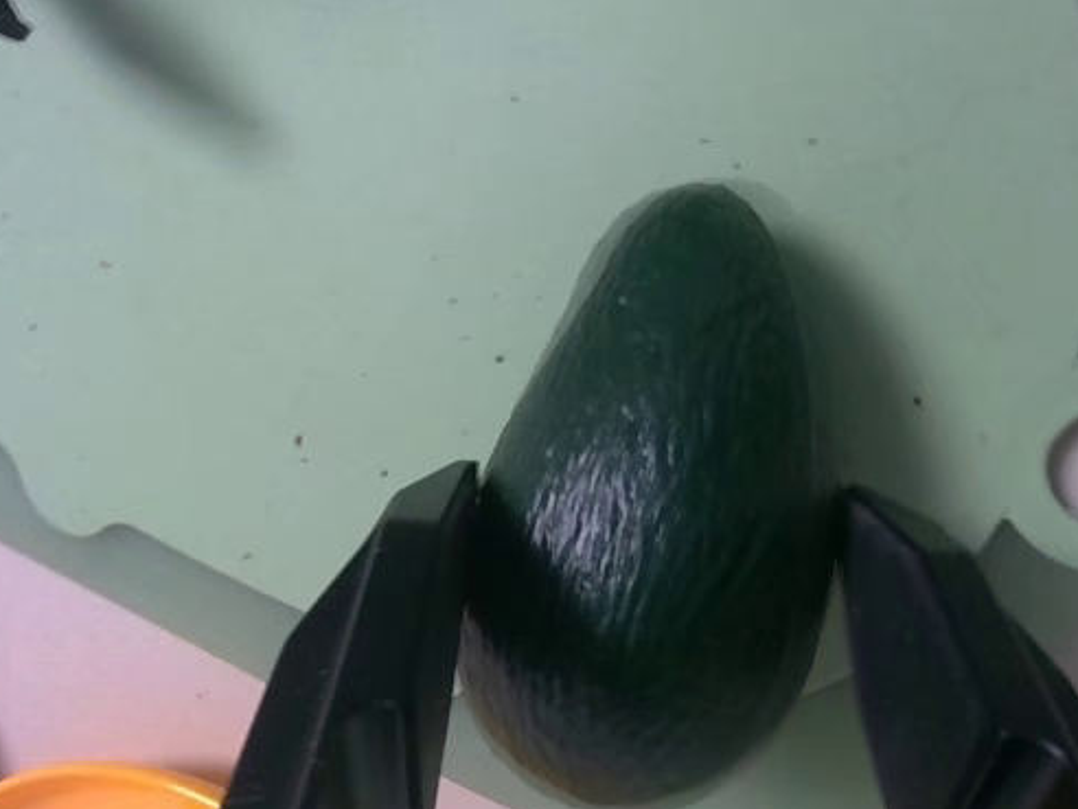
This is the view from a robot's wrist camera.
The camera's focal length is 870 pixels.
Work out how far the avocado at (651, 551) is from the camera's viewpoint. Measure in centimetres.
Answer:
10.1 cm
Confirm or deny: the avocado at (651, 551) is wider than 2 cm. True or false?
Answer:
true
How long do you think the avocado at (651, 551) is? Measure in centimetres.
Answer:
8.5 cm
